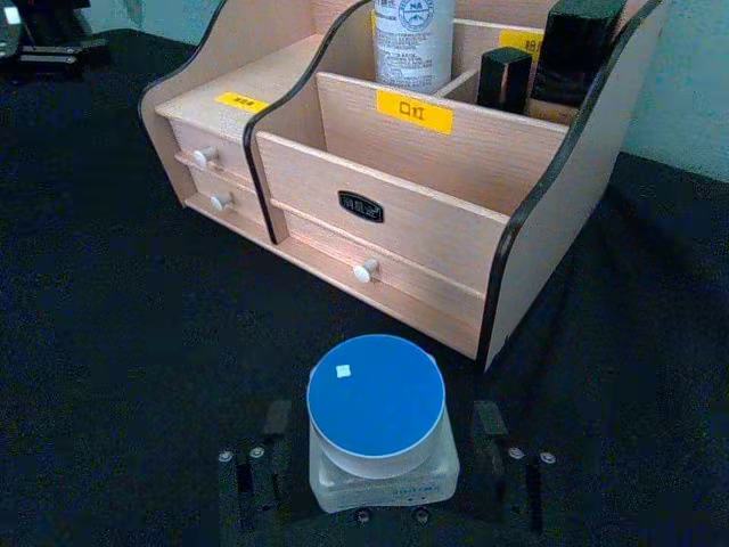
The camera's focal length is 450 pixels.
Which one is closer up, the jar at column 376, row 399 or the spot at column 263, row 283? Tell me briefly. I'd say the jar at column 376, row 399.
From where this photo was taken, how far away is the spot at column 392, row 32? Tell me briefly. About 244 millimeters.
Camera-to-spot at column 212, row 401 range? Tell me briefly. Its depth is about 244 millimeters.
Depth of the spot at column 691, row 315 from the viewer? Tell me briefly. The depth is 250 millimeters.
